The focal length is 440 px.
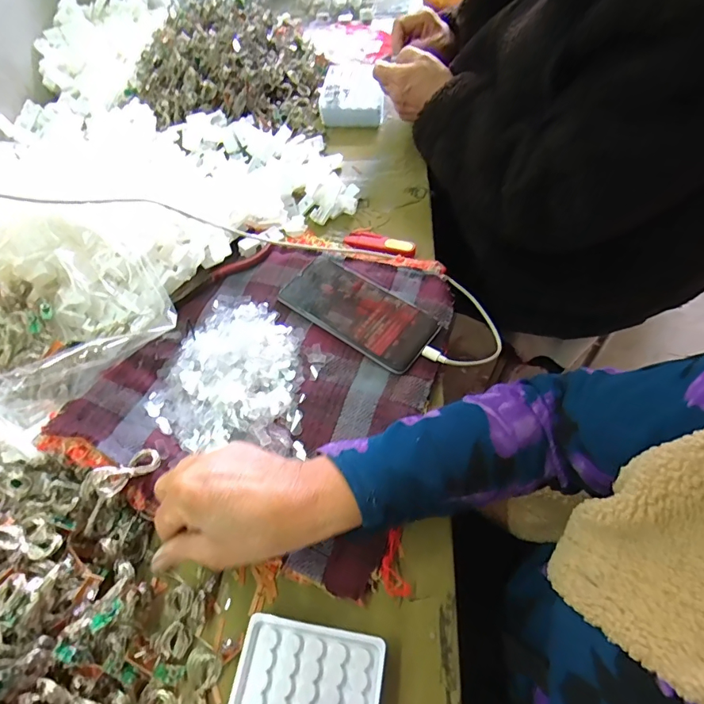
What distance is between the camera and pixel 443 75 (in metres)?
0.588

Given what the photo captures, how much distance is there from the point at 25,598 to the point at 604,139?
600 mm

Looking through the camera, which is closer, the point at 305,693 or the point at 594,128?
the point at 305,693

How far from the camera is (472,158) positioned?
20.48 inches

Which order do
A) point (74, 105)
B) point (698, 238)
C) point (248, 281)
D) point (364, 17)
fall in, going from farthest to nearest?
point (364, 17)
point (74, 105)
point (698, 238)
point (248, 281)

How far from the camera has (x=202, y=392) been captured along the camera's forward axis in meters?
0.408

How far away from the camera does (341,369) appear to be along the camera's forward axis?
42.4 cm

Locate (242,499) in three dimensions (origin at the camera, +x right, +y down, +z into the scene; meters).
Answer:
(-0.068, 0.092, 0.277)

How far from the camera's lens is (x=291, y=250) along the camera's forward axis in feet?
1.687

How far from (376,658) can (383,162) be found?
1.879 ft

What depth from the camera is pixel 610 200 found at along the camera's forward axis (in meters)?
0.468

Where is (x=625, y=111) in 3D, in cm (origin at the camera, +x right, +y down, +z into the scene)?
(24.9, -21.9, 40.4)

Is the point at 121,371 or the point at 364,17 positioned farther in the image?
the point at 364,17

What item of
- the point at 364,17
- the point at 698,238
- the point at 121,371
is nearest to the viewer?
the point at 121,371

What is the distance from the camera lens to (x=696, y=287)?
64.2 cm

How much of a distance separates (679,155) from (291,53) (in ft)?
2.006

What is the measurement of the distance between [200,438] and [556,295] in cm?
51.5

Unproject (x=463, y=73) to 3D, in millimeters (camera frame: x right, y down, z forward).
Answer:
(140, -351, 560)

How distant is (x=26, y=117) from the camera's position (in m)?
0.721

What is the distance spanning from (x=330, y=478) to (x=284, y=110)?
0.625 metres

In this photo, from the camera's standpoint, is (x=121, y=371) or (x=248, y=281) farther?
(x=248, y=281)

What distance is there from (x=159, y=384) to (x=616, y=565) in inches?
14.99

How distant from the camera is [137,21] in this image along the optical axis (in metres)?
0.826
